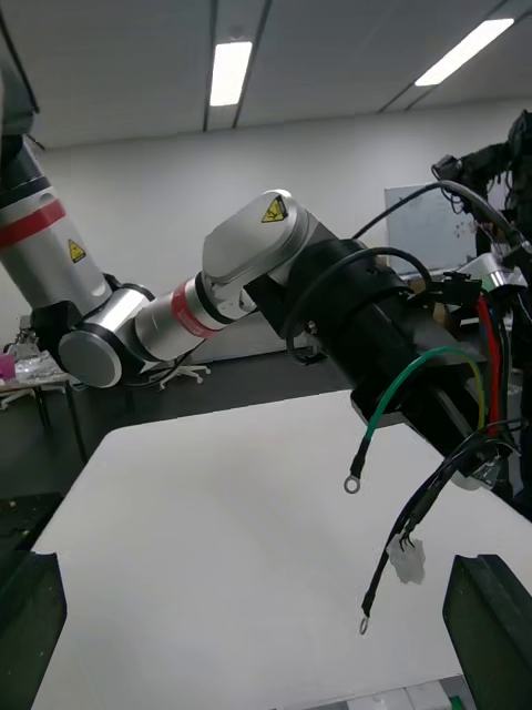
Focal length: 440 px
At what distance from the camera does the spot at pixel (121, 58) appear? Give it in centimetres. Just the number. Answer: 332.7
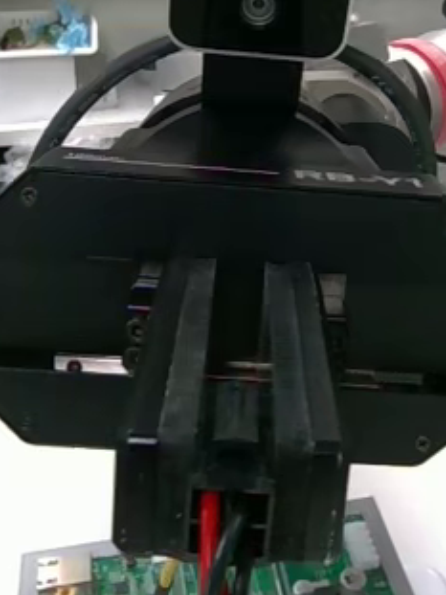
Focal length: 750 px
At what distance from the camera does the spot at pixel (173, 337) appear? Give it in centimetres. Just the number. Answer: 13.2
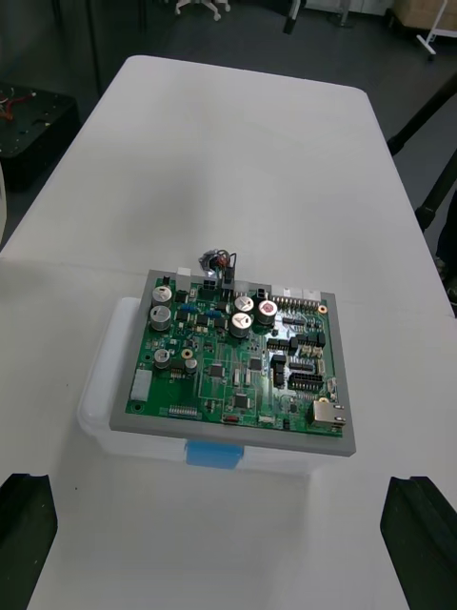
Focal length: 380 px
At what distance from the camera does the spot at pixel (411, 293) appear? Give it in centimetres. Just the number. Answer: 60.8
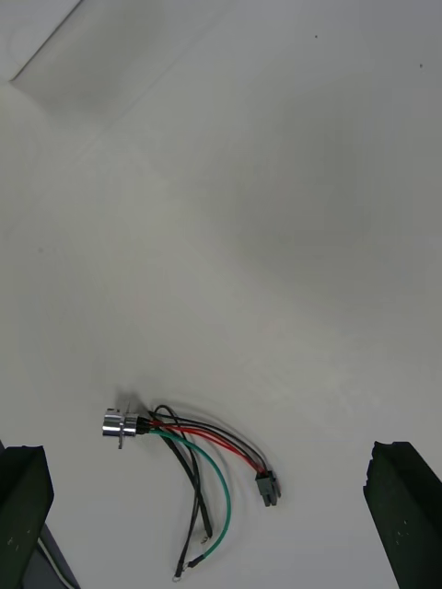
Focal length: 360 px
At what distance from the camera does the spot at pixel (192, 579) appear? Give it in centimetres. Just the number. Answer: 31.8
